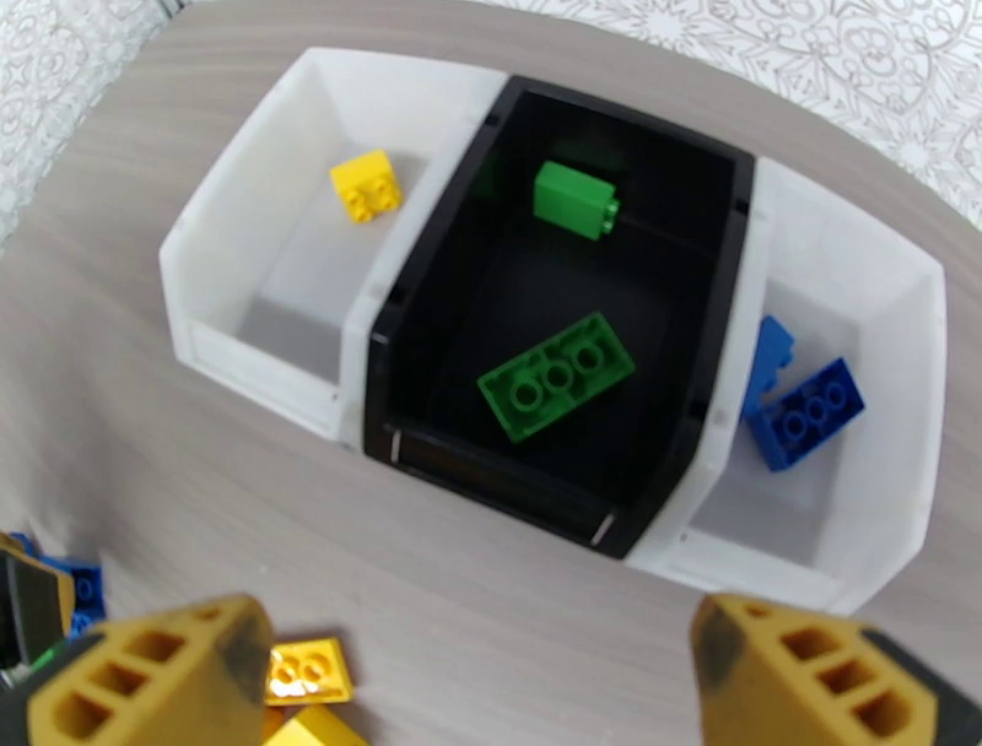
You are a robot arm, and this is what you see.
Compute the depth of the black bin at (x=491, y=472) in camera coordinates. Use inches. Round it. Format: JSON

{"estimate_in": 8}

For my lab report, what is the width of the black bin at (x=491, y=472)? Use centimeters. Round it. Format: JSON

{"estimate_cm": 12}

